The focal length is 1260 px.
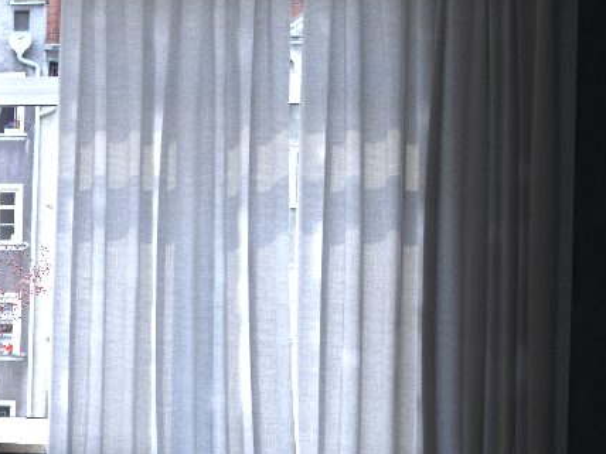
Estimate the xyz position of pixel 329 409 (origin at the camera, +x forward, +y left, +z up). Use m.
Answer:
(4.32, -0.09, -0.63)

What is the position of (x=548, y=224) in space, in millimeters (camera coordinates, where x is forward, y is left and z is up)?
(4312, -829, 7)

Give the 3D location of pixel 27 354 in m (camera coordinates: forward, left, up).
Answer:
(4.89, 1.09, -0.50)

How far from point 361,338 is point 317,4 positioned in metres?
1.19

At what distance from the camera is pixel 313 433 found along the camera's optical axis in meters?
4.36

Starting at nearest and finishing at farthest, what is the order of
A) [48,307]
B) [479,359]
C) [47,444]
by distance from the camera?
1. [479,359]
2. [47,444]
3. [48,307]

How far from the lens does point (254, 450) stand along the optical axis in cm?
431

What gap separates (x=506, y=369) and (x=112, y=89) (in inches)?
66.8

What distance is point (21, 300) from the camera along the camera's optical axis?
475cm

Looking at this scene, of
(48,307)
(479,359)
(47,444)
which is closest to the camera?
(479,359)

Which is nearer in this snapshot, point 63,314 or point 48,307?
point 63,314

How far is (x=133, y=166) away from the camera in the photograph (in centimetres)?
452

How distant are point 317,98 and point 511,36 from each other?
2.27ft

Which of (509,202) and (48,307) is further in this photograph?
(48,307)

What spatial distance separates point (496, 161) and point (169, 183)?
3.74 ft

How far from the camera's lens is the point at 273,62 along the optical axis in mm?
4485

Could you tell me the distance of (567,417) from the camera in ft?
14.1

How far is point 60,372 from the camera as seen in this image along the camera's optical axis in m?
4.47

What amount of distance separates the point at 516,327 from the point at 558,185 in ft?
1.65

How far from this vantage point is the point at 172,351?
14.4ft

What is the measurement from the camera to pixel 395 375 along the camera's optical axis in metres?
4.34

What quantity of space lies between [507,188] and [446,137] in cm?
28
